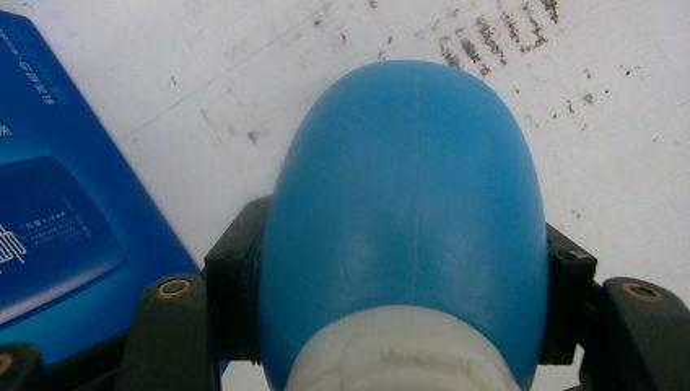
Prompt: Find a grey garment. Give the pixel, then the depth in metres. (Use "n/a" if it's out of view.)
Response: n/a

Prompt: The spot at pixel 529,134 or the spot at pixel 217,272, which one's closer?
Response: spot at pixel 217,272

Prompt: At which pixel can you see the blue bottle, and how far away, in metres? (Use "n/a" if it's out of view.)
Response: 412,188, 0.07 m

